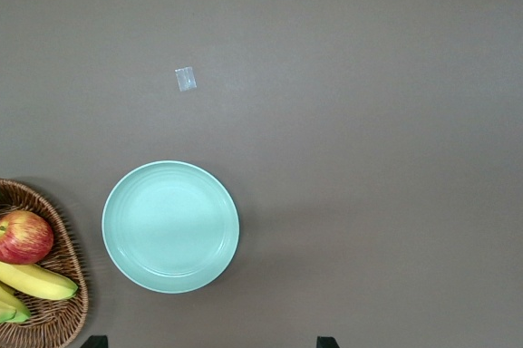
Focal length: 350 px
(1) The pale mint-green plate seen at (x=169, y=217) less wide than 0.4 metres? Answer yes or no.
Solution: yes
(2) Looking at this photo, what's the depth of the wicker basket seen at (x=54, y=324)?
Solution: Looking through the camera, the wicker basket seen at (x=54, y=324) is about 0.540 metres away.
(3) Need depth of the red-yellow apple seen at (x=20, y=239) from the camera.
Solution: The distance between the lens and the red-yellow apple seen at (x=20, y=239) is 0.452 metres.
